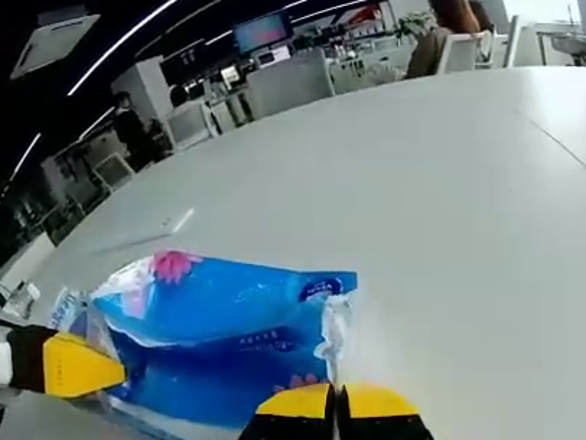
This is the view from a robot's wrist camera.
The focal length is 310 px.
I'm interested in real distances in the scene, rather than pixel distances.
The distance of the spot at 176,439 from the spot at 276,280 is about 10.3 cm.
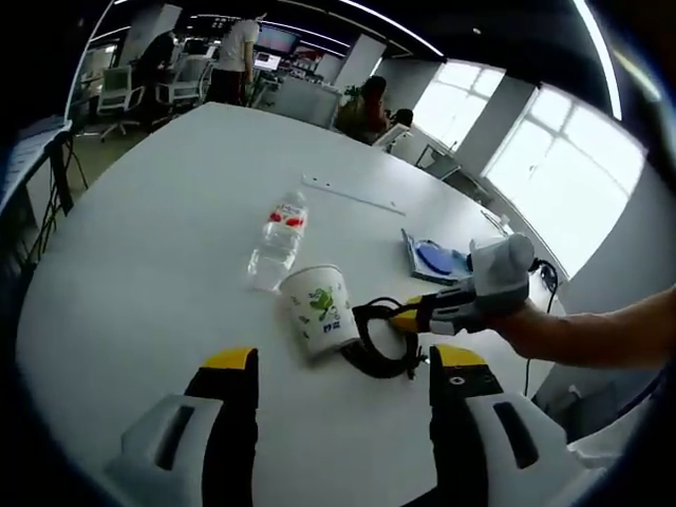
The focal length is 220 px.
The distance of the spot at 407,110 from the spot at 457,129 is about 111.9 cm.
